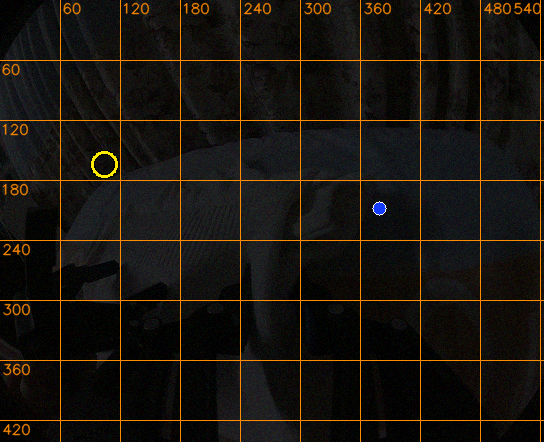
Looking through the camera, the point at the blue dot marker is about 7 in away.
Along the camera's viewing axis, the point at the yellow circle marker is 29 in out.
